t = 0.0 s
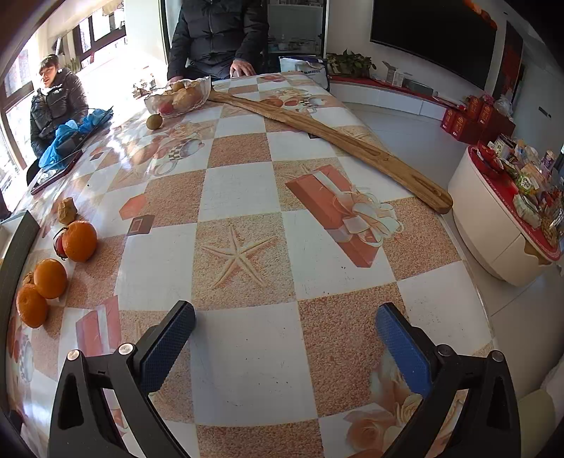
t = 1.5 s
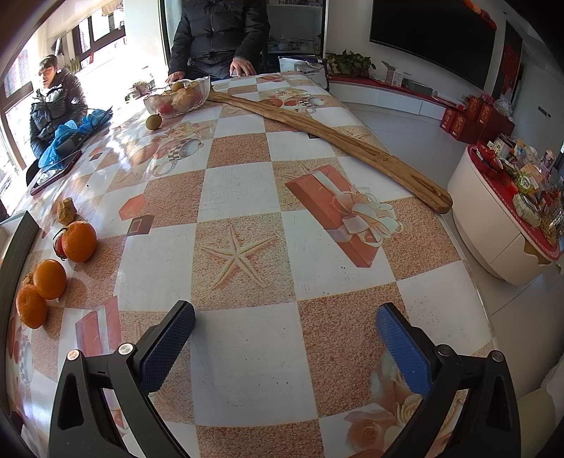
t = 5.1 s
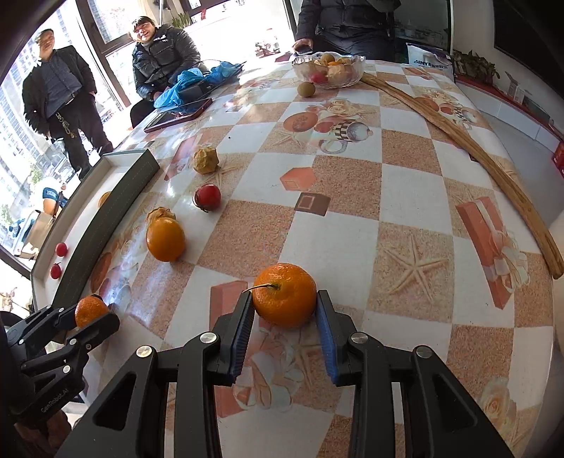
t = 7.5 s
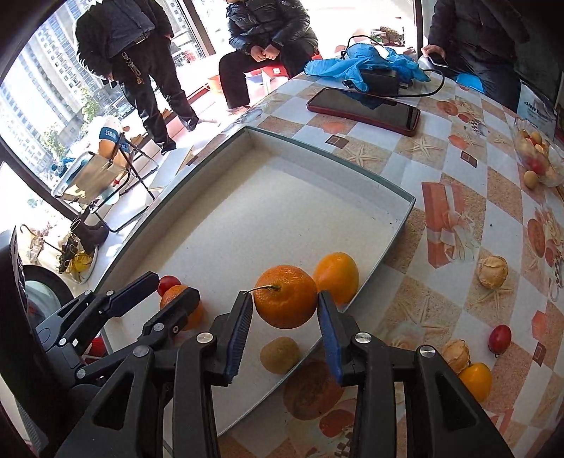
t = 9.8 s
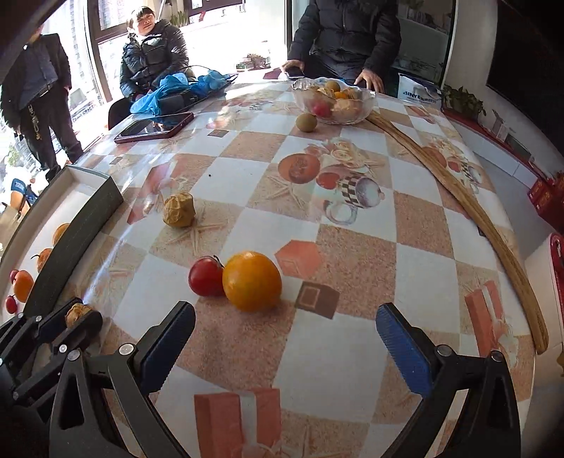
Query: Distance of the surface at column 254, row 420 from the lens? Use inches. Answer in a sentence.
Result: The z-distance from the camera to the surface at column 254, row 420 is 3.6 inches.
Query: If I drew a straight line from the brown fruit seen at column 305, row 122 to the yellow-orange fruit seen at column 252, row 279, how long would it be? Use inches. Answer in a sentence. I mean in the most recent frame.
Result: A string stretched from the brown fruit seen at column 305, row 122 to the yellow-orange fruit seen at column 252, row 279 would measure 8.5 inches.
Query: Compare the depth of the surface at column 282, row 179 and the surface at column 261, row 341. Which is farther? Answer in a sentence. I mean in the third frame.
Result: Measured from the camera, the farther of the surface at column 282, row 179 and the surface at column 261, row 341 is the surface at column 282, row 179.
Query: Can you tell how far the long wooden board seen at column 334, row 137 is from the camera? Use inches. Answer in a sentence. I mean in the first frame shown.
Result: Relative to the camera, the long wooden board seen at column 334, row 137 sits at a depth of 7.9 inches.
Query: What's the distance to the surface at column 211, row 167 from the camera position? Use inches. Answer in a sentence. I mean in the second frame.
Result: From the lens, the surface at column 211, row 167 is about 7.4 inches away.
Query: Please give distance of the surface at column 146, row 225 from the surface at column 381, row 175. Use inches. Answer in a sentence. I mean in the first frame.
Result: Measured point to point, the surface at column 146, row 225 and the surface at column 381, row 175 are 8.1 inches apart.
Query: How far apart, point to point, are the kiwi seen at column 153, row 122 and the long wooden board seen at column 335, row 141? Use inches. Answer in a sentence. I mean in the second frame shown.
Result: A string stretched from the kiwi seen at column 153, row 122 to the long wooden board seen at column 335, row 141 would measure 10.5 inches.
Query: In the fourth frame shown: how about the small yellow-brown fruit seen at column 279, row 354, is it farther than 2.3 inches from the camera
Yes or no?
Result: Yes
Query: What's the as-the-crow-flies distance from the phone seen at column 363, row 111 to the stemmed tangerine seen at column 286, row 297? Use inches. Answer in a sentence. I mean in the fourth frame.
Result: A straight line from the phone seen at column 363, row 111 to the stemmed tangerine seen at column 286, row 297 would be 10.7 inches long.
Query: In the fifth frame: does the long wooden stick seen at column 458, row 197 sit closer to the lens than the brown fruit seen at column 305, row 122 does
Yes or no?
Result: Yes
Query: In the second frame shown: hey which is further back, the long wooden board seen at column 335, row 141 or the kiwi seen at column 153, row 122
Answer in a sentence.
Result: Of the long wooden board seen at column 335, row 141 and the kiwi seen at column 153, row 122, the one farther from the camera is the kiwi.
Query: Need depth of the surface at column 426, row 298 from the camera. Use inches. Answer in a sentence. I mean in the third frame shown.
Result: The picture puts the surface at column 426, row 298 at a depth of 4.4 inches.
